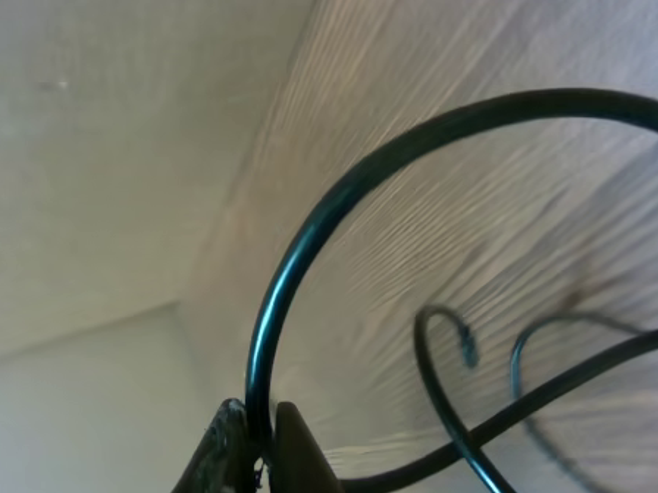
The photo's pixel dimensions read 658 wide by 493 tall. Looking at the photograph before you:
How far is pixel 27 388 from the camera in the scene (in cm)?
89.7

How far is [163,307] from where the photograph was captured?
1052 millimetres

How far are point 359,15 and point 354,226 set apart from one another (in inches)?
7.09

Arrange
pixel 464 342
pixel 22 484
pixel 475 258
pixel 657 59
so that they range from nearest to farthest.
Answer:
pixel 657 59 → pixel 475 258 → pixel 464 342 → pixel 22 484

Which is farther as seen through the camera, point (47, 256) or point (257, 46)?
point (47, 256)

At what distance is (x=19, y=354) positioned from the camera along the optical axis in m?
0.87

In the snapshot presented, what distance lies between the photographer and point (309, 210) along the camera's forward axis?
50.6 cm

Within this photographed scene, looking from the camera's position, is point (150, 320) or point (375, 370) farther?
point (150, 320)

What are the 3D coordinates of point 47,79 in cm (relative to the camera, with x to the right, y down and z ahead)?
(-21.6, -12.9, 34.2)

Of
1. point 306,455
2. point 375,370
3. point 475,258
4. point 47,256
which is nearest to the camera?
point 306,455

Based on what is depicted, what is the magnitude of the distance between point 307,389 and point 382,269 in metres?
0.25

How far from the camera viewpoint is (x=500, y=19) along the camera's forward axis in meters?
0.30

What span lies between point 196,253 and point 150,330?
14.43 inches

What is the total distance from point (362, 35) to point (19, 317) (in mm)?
689

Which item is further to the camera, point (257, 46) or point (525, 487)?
point (257, 46)

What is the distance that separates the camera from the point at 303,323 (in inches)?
22.82

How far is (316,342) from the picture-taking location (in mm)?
570

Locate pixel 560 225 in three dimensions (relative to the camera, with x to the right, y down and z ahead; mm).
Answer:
(139, -13, 306)

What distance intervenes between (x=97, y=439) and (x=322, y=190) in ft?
2.60

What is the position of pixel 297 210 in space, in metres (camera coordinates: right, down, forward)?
(-0.036, -0.039, 0.524)

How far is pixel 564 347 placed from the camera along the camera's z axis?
326mm

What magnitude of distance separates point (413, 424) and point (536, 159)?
11.05 inches

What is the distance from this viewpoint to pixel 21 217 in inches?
18.93
